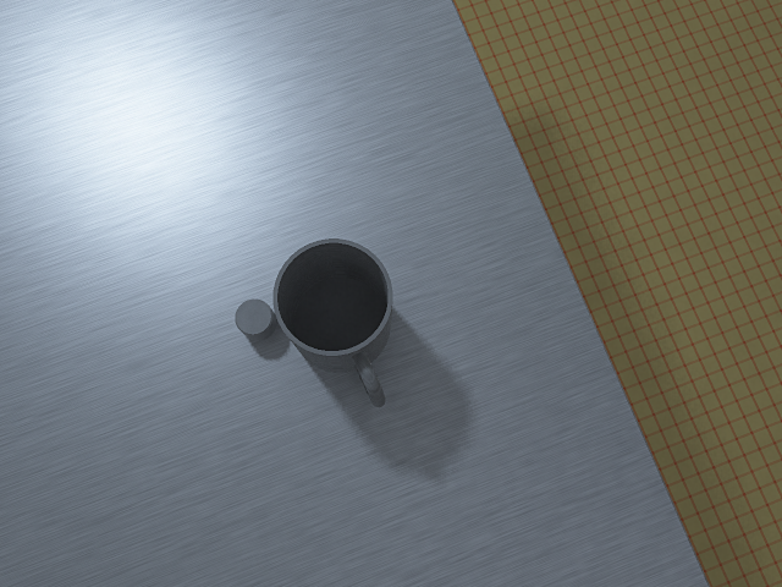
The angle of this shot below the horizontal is 77 deg.
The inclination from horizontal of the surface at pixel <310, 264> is 90 deg.
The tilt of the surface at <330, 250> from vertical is 0 deg.
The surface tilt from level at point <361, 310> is 0 deg.
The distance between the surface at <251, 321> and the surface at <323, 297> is 6.1 cm.
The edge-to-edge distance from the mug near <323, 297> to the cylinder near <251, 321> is 1.1 cm.
